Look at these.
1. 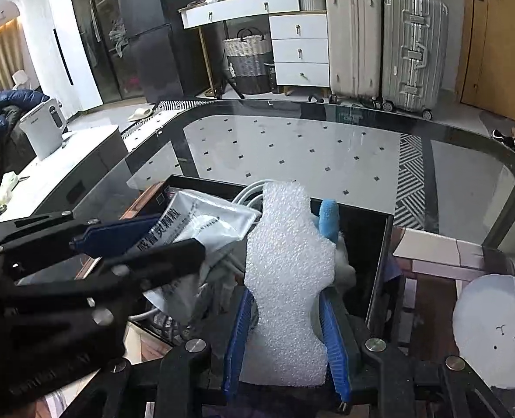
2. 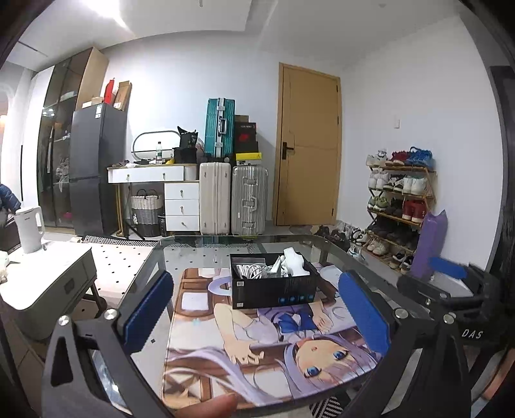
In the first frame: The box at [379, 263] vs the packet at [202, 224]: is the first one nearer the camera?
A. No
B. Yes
B
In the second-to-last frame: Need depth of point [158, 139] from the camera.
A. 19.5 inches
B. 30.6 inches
A
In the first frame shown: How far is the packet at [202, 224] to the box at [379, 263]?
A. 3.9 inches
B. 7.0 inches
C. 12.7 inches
A
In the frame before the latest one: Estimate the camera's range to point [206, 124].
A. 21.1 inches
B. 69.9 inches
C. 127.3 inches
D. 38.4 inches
A
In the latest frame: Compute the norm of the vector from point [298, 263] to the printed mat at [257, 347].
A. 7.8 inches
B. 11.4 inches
A
